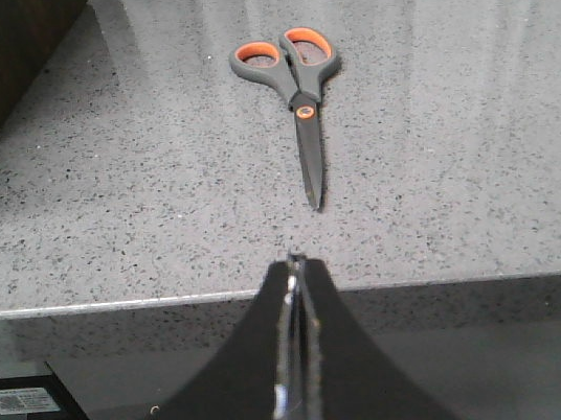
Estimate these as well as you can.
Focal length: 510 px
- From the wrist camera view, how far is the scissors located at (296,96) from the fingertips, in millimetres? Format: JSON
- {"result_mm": 237}
